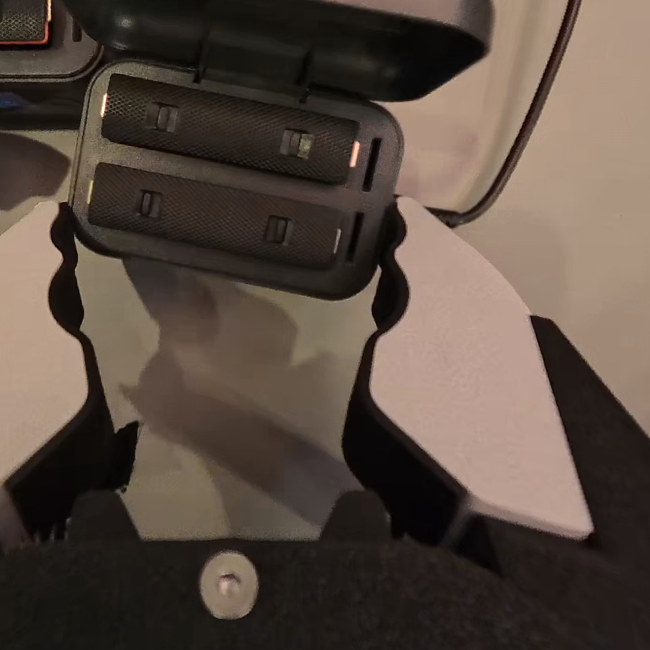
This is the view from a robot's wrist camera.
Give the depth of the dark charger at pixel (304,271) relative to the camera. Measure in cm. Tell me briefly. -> The camera is separated from the dark charger at pixel (304,271) by 11.8 cm.
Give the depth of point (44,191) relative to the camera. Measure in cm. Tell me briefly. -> The camera is separated from point (44,191) by 15.1 cm.
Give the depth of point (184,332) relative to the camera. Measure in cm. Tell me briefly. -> The camera is separated from point (184,332) by 16.8 cm.
